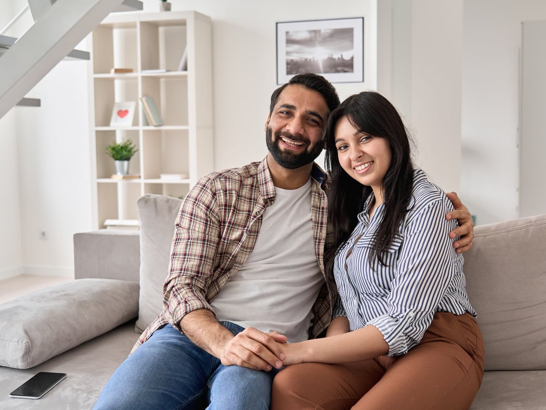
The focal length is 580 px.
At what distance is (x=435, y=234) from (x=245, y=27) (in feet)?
11.5

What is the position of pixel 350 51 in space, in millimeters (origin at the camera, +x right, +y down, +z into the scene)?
(580, -1146, 4324)

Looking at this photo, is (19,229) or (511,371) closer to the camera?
(511,371)

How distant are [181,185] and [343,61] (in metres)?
1.62

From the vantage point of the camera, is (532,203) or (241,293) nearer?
(241,293)

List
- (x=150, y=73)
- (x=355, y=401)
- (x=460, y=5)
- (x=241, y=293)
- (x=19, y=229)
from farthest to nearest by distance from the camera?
(x=19, y=229) > (x=150, y=73) > (x=460, y=5) > (x=241, y=293) > (x=355, y=401)

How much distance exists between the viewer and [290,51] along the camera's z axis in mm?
4443

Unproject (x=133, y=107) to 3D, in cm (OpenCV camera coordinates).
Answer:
(-111, -77, 461)

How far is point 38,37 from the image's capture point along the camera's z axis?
219 centimetres

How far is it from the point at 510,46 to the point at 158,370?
15.1 feet

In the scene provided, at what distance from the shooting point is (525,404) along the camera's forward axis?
57.1 inches

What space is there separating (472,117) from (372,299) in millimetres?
4048

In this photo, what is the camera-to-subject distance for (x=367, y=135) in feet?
5.07

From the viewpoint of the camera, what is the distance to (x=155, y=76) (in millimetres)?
4505

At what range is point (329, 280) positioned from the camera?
1.67 metres

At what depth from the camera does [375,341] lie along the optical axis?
1.35 m

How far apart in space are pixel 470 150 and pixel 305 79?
12.4 feet

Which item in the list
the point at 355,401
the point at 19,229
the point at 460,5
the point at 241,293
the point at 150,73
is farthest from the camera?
the point at 19,229

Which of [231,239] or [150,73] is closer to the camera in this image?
[231,239]

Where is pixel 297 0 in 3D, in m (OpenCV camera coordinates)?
(0.19, -1.56, 4.41)

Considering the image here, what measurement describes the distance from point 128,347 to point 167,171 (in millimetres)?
3026

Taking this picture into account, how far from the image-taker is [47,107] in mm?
5063

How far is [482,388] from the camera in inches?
62.0
